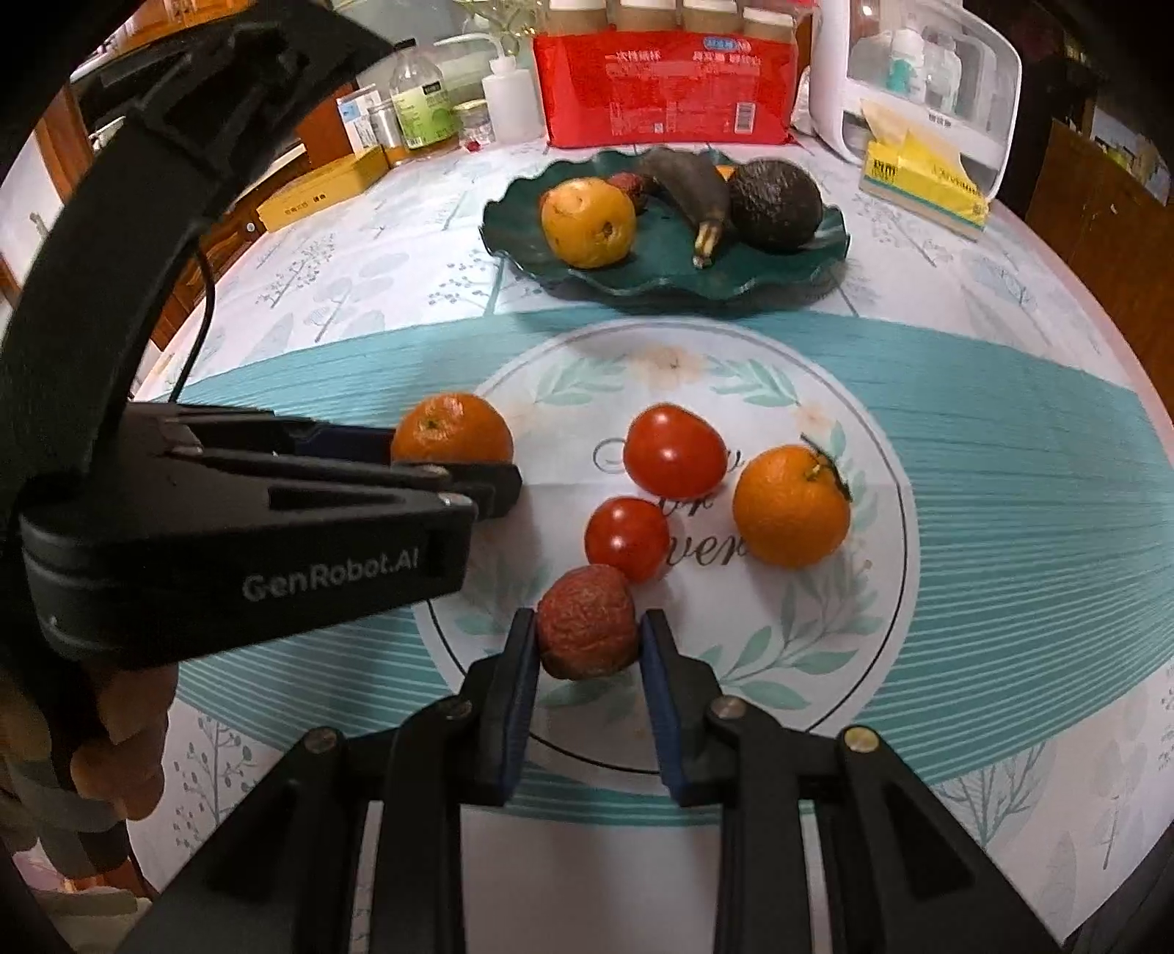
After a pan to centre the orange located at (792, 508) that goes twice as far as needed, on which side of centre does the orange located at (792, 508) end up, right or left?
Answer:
left
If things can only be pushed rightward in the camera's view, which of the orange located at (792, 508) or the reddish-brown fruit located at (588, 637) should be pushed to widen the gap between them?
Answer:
the orange
